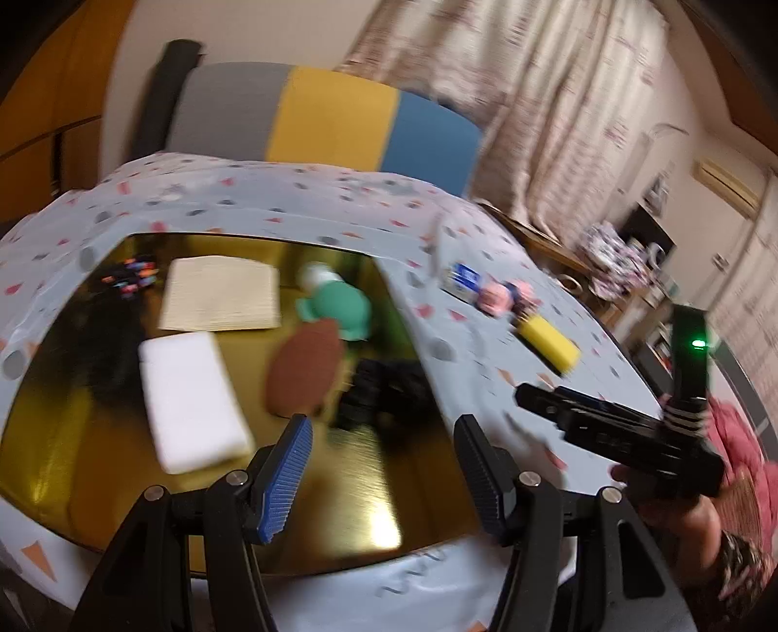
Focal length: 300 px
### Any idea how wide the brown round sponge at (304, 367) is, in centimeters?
I'd estimate 4.3 cm.

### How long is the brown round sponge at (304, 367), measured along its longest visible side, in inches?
My estimate is 2.7 in.

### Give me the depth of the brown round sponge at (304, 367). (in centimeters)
It's roughly 18.5 cm from the lens.

